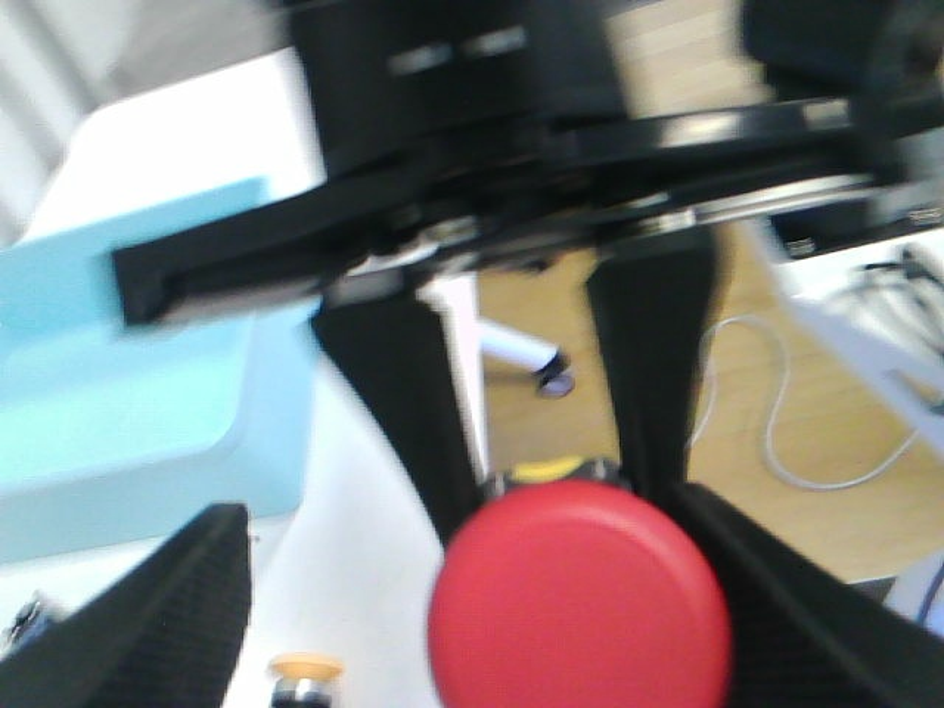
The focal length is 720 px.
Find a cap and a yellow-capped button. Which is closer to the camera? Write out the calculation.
Cap: pixel (578, 598), depth: about 8.7 cm
Yellow-capped button: pixel (306, 680), depth: about 32.3 cm
Depths: 8.7 < 32.3
Answer: cap
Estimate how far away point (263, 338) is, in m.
0.424
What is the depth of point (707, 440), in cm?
120.7
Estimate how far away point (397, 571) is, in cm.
41.1
